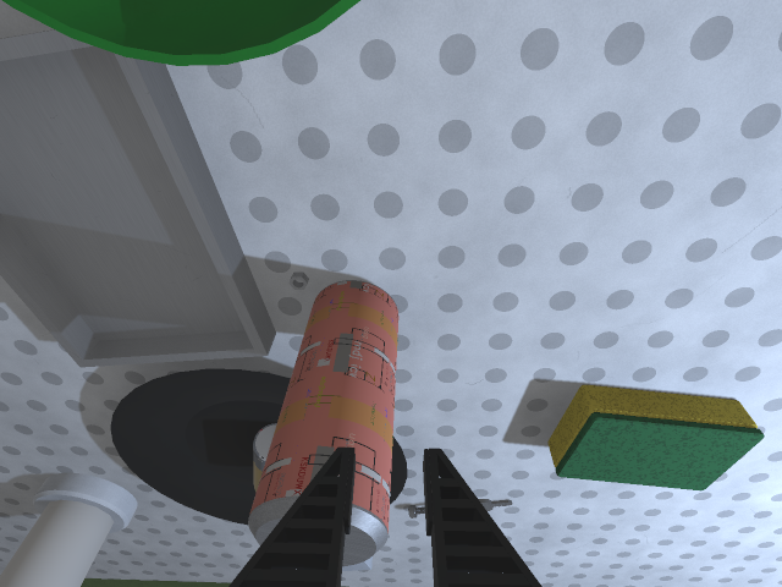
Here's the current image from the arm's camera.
### Lateral offset, tool tip to the nut?
A. left: 2 inches B. right: 2 inches
A

### How far is the tray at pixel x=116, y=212 displaced sideways from the gripper fingers?
A. right: 6 inches B. left: 6 inches
B

### Which direction and how far sideways to align the fingertips with the key?
A. right: 4 inches B. left: 4 inches
A

### Is the gripper to the left of the spot at pixel x=290, y=354 in the image?
A. No B. Yes
A

